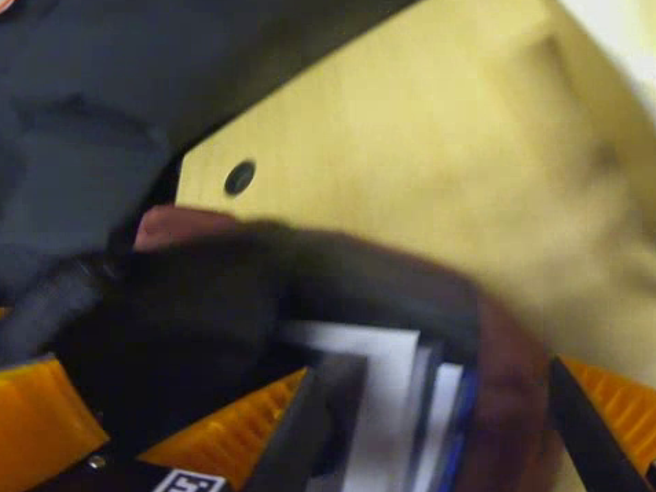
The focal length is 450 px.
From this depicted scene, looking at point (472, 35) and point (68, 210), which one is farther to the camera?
point (68, 210)

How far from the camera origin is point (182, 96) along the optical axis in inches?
21.19

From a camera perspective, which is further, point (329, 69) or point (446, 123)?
point (329, 69)

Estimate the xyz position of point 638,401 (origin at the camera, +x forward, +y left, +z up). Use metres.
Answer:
(0.094, -0.083, -0.054)

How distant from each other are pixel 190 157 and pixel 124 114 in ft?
0.437

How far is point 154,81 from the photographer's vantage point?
501 mm

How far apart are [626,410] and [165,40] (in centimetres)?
54.3

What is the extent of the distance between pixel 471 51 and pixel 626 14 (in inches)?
7.81

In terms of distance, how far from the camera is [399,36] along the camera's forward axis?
46.2cm

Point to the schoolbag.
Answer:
(510, 432)

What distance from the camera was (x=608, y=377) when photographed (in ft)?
0.364

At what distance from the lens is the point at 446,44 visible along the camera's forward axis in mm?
409

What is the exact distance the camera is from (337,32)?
48.3 cm

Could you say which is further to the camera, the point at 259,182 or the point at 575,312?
the point at 259,182

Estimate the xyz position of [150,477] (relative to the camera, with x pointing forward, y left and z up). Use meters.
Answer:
(0.081, 0.043, -0.060)

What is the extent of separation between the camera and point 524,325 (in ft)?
0.849

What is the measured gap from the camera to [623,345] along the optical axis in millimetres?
212

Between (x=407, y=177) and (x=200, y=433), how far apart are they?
1.002 feet
